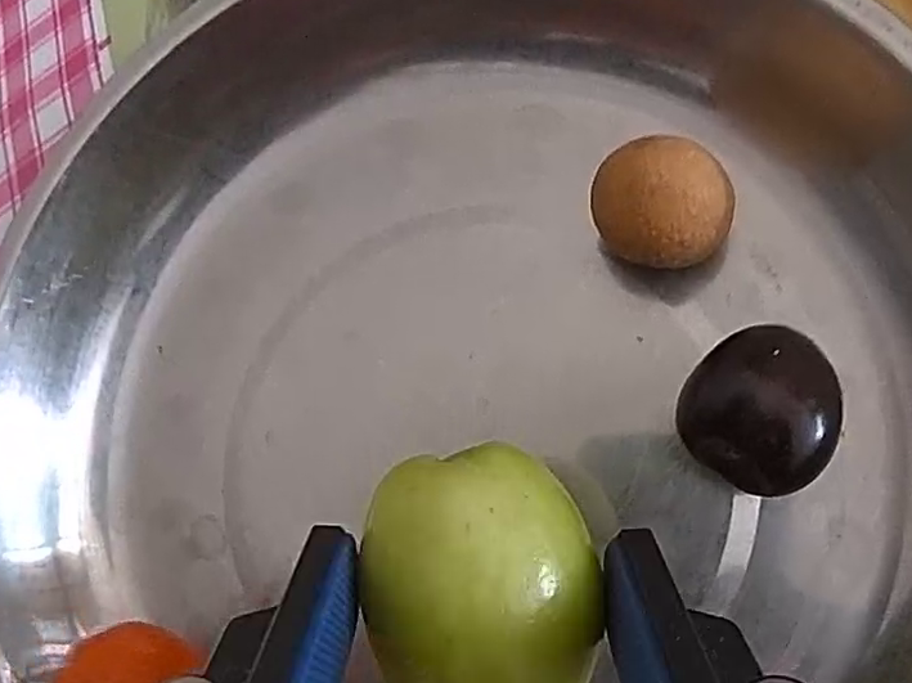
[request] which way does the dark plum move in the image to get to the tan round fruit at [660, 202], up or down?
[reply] Up
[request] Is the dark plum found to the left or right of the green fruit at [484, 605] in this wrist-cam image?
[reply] Right
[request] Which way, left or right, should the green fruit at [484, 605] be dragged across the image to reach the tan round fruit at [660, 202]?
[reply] Right
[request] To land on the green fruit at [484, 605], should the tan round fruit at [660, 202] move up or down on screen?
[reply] Down
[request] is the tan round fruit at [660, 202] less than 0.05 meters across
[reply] Yes
